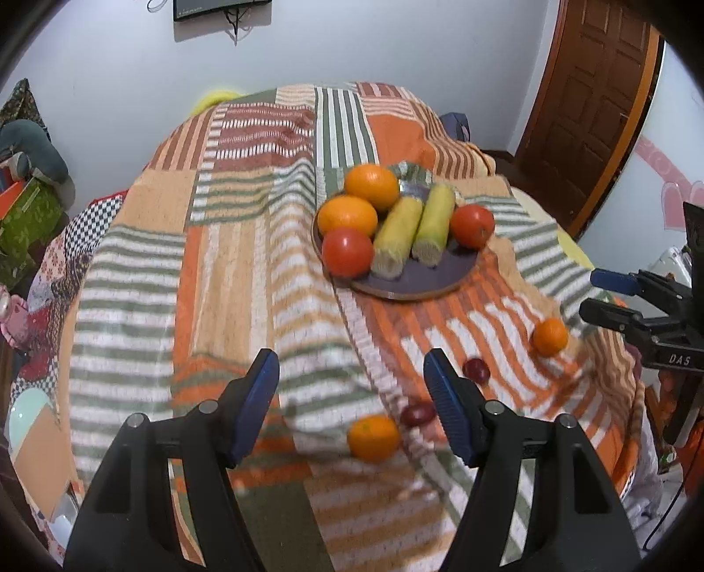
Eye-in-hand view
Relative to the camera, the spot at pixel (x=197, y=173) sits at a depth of 13.2 inches.
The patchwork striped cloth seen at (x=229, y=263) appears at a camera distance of 11.2 inches.
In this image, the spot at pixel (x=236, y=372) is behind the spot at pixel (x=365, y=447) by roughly 1.7 inches.
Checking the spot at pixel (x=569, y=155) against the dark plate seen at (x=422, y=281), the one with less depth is the dark plate seen at (x=422, y=281).
